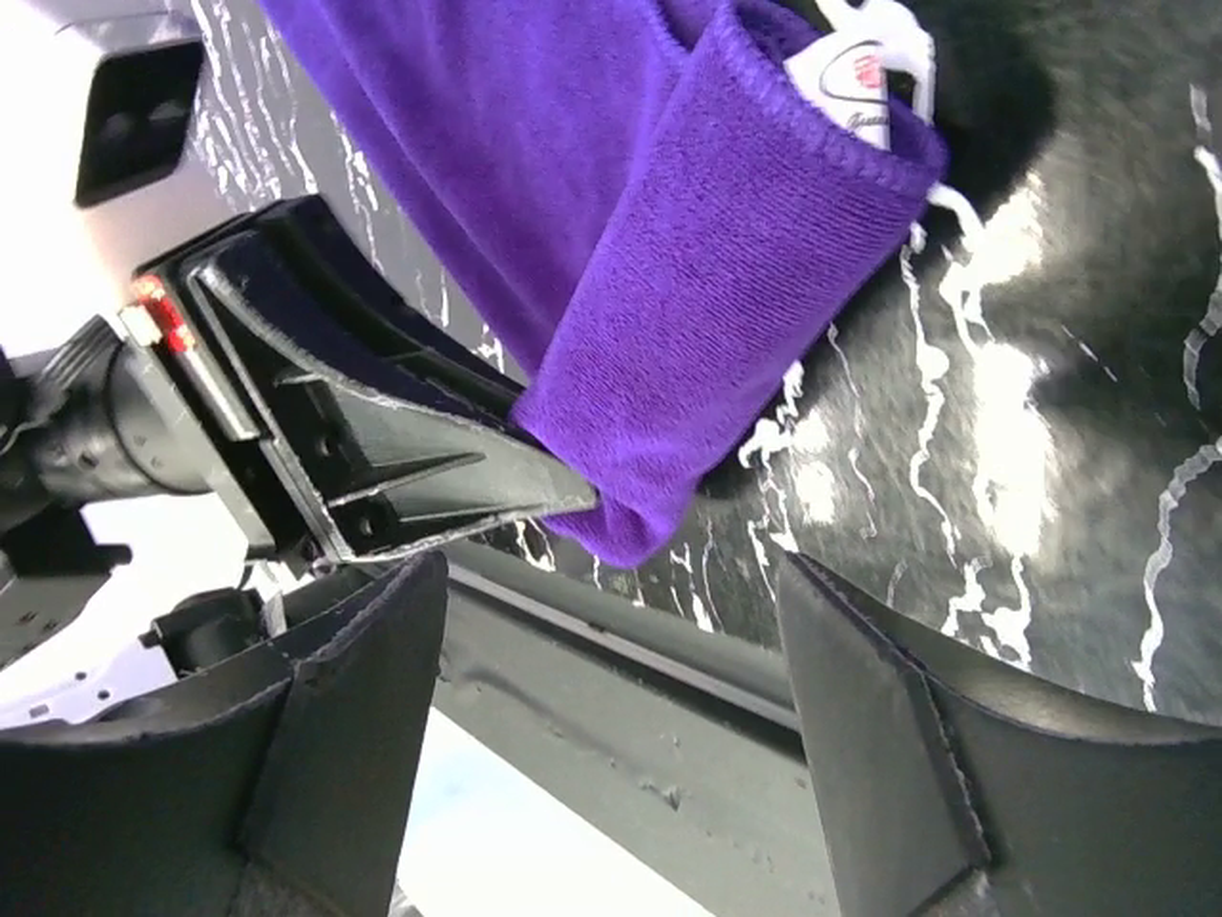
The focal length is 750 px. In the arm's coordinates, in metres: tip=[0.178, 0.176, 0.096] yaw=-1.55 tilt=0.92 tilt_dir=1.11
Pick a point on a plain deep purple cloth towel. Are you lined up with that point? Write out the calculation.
Plain deep purple cloth towel: pixel (613, 167)
Spot straight below the gripper: (855, 437)
Error right in the image ≈ -0.088 m
Error up in the image ≈ 0.061 m
Image right, in the arm's axes = (cos(yaw), sin(yaw)) = (cos(-1.55), sin(-1.55)) = (0.021, -1.000)
Image up, in the arm's axes = (-sin(yaw), cos(yaw)) = (1.000, 0.021)
Move = error right × image right + error up × image up = -0.088 × (0.021, -1.000) + 0.061 × (1.000, 0.021) = (0.059, 0.089) m
New position = tip + move = (0.178, 0.176) + (0.059, 0.089) = (0.237, 0.265) m
Distance to move = √(0.059² + 0.089²) = 0.107 m
Lined up (within 0.02 m)? 0.107 ≥ 0.02, so no
